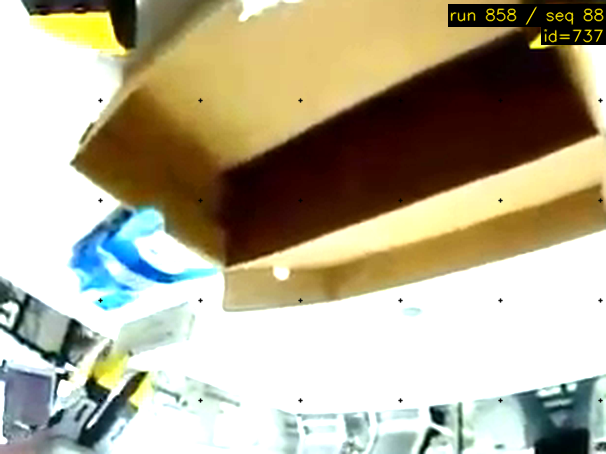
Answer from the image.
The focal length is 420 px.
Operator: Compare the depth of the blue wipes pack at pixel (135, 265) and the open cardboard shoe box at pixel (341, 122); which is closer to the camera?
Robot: the open cardboard shoe box
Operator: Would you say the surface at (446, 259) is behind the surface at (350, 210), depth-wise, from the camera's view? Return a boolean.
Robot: true
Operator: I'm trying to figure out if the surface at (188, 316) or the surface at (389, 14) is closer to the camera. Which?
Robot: the surface at (389, 14)
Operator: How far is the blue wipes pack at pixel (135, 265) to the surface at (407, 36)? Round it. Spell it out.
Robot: thirty-nine centimetres
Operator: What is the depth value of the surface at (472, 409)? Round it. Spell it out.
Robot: two hundred seventy-one centimetres
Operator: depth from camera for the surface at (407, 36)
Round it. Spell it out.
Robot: twenty-four centimetres
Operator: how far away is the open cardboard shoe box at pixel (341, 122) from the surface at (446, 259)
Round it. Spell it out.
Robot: seventeen centimetres
